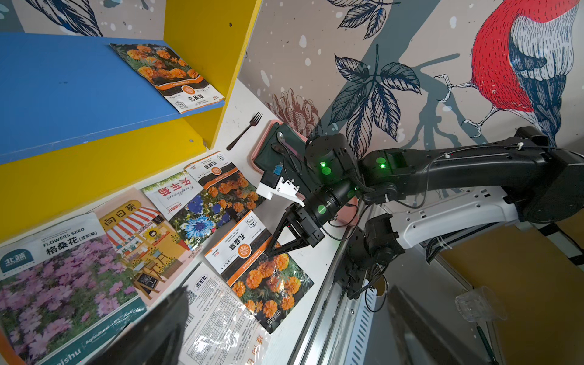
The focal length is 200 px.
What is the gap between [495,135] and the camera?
0.560 m

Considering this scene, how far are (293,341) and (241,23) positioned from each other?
1.744 feet

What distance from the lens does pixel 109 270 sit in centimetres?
29.7

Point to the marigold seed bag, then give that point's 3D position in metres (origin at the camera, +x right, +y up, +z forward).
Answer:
(262,271), at (-0.050, -0.171, 0.401)

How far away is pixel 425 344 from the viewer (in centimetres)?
7.0

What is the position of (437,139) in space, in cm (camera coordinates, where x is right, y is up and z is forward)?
(46.0, 11.3, 63.0)

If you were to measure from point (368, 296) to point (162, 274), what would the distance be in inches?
18.01

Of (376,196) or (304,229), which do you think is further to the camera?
(304,229)

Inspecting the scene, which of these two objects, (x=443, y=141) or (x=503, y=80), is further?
(x=443, y=141)

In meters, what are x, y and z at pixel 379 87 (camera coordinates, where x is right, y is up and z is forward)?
(0.289, 0.270, 0.650)

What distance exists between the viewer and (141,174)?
40.3cm

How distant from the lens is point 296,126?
2.812 feet

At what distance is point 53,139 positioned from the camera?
234 mm

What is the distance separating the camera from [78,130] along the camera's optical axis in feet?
0.829

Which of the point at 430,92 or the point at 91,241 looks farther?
the point at 430,92

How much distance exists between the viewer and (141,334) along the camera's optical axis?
0.067 metres

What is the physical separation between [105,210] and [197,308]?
21.9 cm

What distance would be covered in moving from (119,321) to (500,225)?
0.634 m
